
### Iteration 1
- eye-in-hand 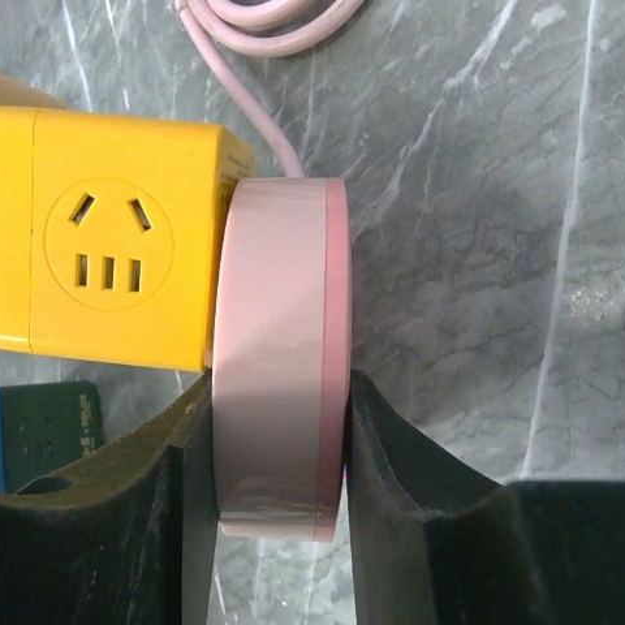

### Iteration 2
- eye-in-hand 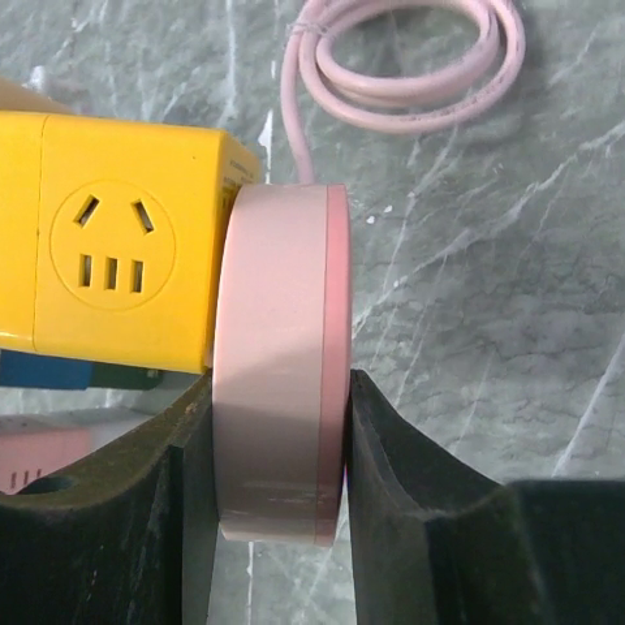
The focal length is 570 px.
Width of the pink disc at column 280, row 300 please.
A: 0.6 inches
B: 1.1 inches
B
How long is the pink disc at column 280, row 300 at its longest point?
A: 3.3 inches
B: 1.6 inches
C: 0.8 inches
A
